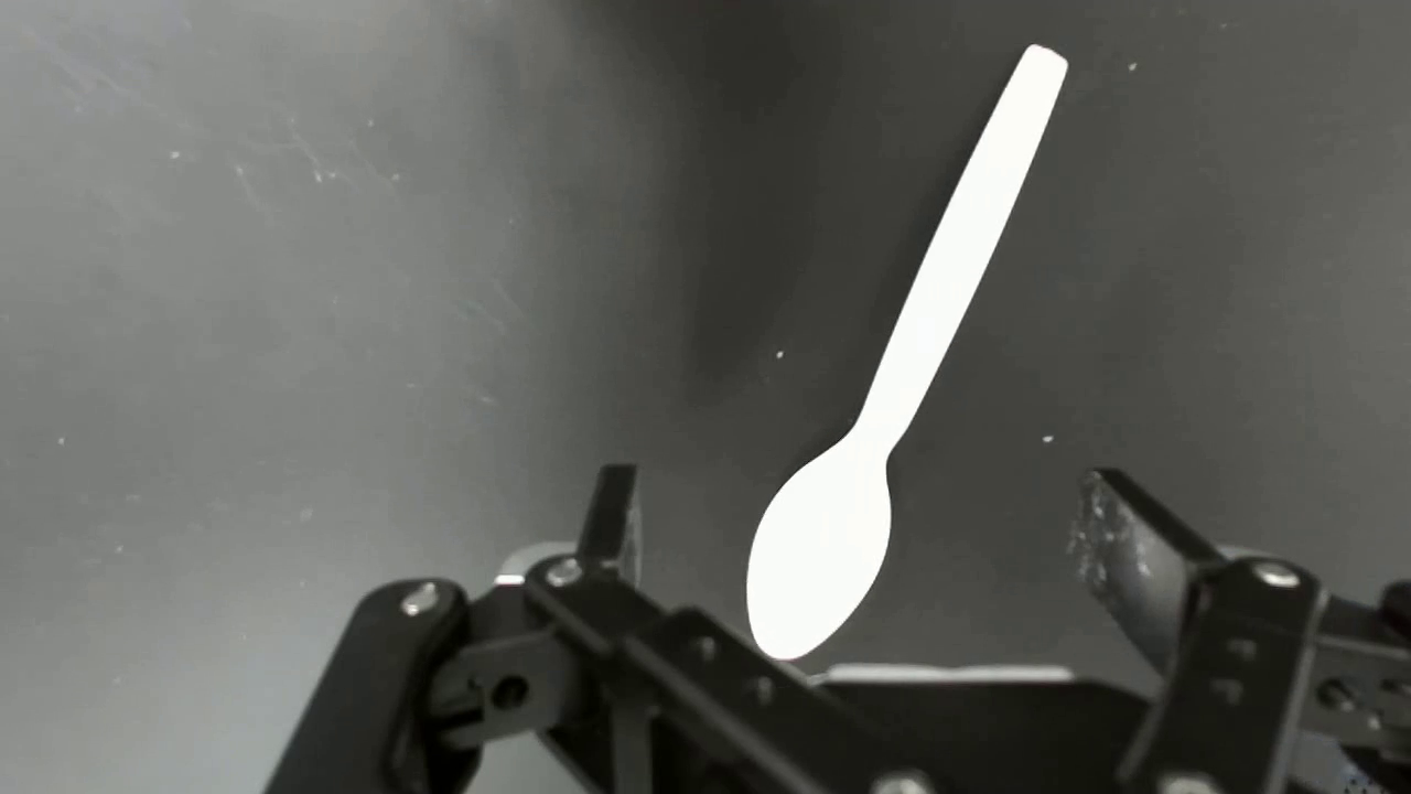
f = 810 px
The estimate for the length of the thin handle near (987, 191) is 9 centimeters.
